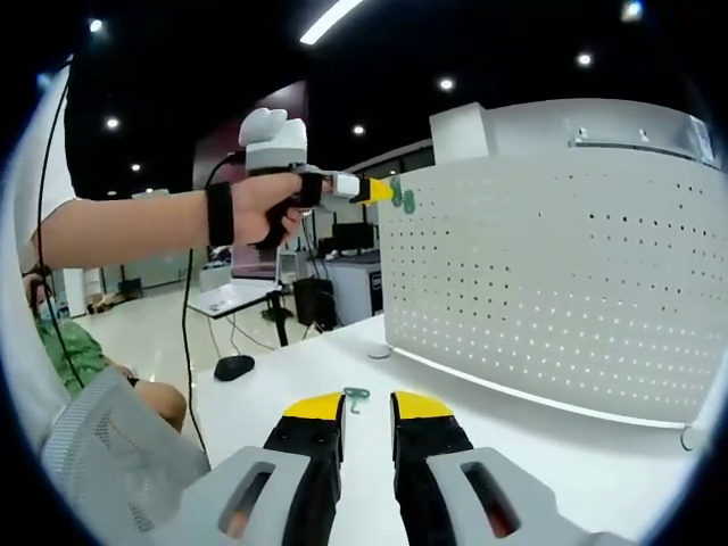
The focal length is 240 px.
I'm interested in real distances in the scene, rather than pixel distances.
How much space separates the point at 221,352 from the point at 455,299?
2498 mm

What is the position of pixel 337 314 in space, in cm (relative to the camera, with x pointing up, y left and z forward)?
(-39.2, 34.9, 277.6)

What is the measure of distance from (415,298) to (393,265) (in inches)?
3.25

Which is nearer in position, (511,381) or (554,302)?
(554,302)

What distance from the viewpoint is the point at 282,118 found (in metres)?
0.193

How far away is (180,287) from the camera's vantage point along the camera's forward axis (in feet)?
14.999

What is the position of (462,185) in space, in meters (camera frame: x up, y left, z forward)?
(0.147, -0.147, 0.331)

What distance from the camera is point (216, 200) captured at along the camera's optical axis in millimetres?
168

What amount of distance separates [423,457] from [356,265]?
2.352m

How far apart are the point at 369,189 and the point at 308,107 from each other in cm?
50.7

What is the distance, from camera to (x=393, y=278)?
48.9 cm

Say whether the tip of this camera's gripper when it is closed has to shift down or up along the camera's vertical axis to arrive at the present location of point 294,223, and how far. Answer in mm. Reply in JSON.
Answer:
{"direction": "up", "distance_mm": 119}

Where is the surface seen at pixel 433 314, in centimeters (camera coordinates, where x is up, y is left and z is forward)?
(-6.1, -12.1, 42.2)

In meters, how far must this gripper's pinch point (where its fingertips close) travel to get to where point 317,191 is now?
0.192

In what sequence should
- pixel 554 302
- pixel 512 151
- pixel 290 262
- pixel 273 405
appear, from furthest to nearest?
pixel 290 262
pixel 512 151
pixel 273 405
pixel 554 302

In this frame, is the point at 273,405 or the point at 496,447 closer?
the point at 496,447

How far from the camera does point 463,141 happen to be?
7.385 ft

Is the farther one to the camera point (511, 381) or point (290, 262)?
point (290, 262)

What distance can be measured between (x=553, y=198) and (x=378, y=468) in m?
0.398

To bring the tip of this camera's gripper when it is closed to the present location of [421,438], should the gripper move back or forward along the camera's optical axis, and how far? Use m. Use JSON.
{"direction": "back", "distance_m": 0.060}

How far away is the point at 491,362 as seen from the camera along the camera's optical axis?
0.340m

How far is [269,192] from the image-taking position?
201 mm

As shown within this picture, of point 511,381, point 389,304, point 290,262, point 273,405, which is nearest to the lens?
point 511,381

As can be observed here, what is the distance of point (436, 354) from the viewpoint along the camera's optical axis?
433 millimetres

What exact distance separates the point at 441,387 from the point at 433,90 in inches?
128.47

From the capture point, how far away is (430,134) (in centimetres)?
322.7

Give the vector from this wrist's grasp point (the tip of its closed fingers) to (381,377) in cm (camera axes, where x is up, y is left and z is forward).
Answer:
(-12.5, -1.6, 29.7)
